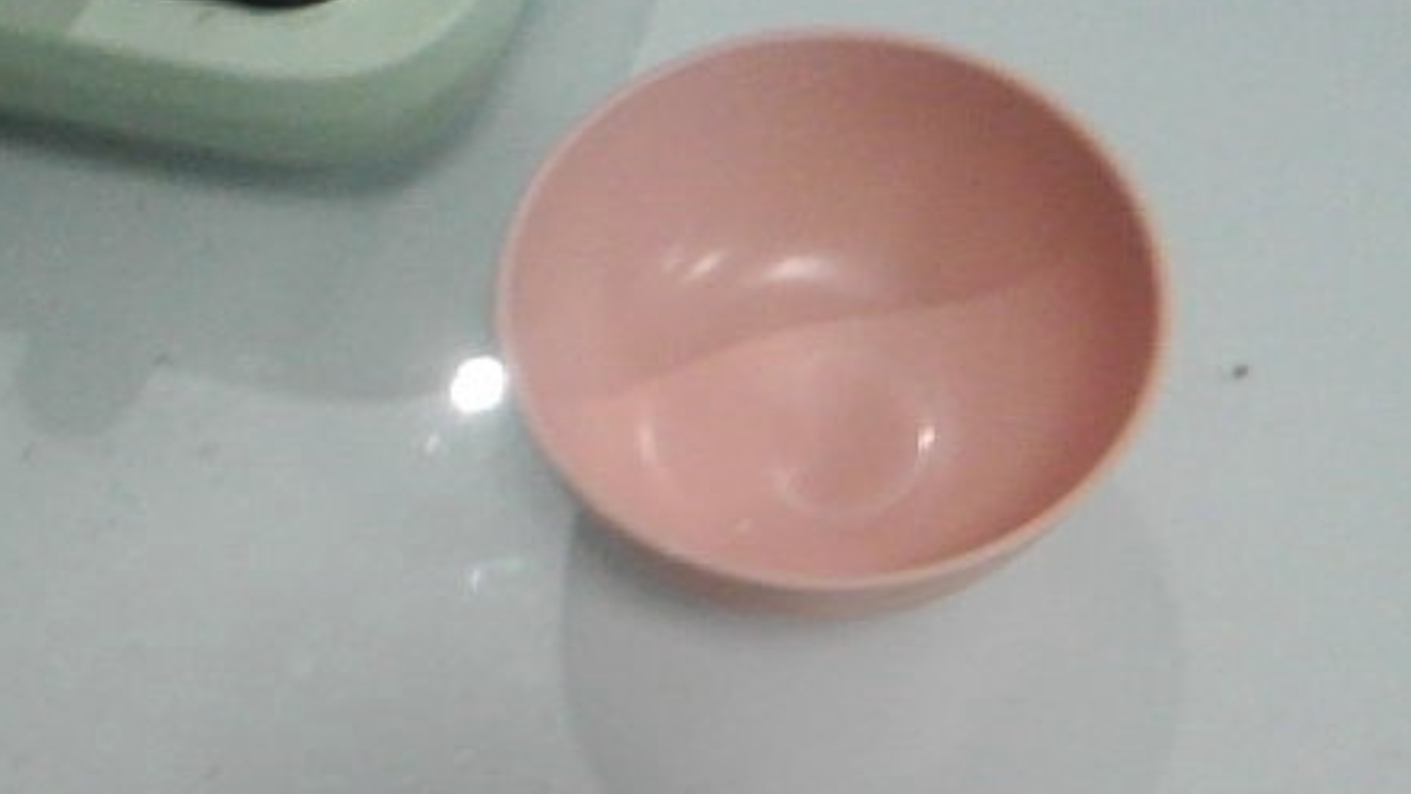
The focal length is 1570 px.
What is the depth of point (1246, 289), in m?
0.389
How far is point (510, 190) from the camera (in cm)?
40.6
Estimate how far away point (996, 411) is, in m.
0.356
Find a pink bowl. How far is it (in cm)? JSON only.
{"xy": [833, 315], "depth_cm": 37.0}
